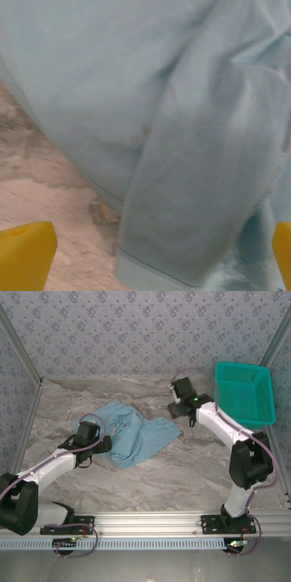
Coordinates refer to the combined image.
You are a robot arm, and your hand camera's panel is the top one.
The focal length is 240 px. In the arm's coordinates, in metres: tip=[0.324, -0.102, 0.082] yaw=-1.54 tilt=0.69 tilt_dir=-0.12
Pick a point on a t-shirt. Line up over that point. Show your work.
T-shirt: pixel (145, 91)
Where the gripper would land: (157, 228)
Error right in the image ≈ -0.007 m
Error up in the image ≈ 0.072 m
Image right, in the arm's axes = (cos(yaw), sin(yaw)) = (cos(-1.54), sin(-1.54)) = (0.031, -1.000)
Image up, in the arm's axes = (-sin(yaw), cos(yaw)) = (1.000, 0.031)
Move = error right · image right + error up · image up = -0.007 · (0.031, -1.000) + 0.072 · (1.000, 0.031) = (0.072, 0.009) m
Target = tip + move = (0.324, -0.102) + (0.072, 0.009) = (0.396, -0.093) m
Distance to move = √(0.072² + 0.009²) = 0.073 m
Lined up before the move (within 0.02 m)? 0.073 ≥ 0.02, so no
